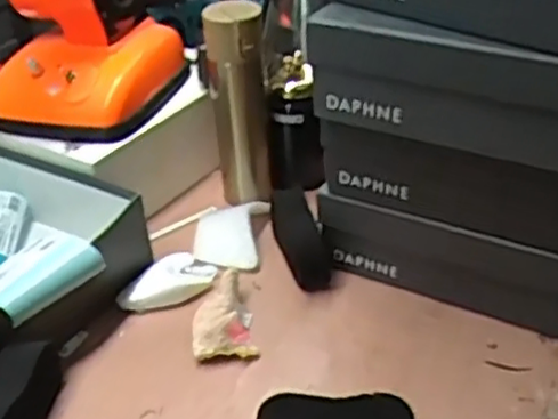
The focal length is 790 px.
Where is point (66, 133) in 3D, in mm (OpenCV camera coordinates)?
(-232, -84, 867)

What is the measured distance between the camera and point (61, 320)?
752 millimetres

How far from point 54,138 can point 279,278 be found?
0.291 meters

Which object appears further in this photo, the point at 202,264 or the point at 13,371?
the point at 202,264

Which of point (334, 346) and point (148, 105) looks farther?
point (148, 105)

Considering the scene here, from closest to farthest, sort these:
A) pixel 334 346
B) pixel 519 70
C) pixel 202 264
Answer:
pixel 519 70, pixel 334 346, pixel 202 264

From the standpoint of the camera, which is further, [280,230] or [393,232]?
[280,230]

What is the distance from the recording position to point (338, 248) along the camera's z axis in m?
0.810

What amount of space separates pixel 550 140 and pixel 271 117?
37.6 centimetres

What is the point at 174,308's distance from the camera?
794mm

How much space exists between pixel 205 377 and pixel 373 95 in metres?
0.295

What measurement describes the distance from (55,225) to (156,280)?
18.8 centimetres

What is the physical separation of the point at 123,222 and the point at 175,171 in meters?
0.188

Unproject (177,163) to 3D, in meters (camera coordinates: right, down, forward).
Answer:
(-0.123, -0.055, 0.959)

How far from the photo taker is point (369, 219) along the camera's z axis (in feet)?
2.533

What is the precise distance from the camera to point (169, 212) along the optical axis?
98.4 centimetres

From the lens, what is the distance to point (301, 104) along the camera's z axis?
88.1 cm

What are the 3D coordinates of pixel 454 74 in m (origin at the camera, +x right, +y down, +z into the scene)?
(0.137, -0.105, 0.613)

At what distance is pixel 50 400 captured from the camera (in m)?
0.692

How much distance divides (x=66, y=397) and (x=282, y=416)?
20.1cm

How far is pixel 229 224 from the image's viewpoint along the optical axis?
832 millimetres

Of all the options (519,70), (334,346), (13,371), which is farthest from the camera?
(334,346)

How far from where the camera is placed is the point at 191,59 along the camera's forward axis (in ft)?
3.323
